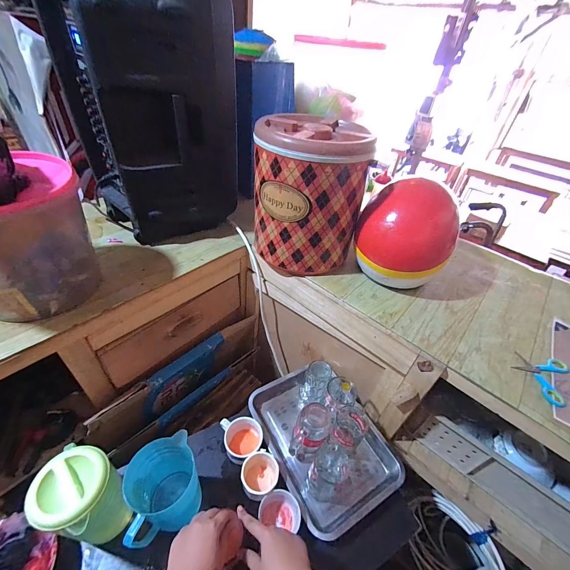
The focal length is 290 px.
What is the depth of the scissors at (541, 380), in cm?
56.8
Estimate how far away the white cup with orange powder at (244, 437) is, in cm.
66.3
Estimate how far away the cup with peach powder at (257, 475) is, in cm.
60.9
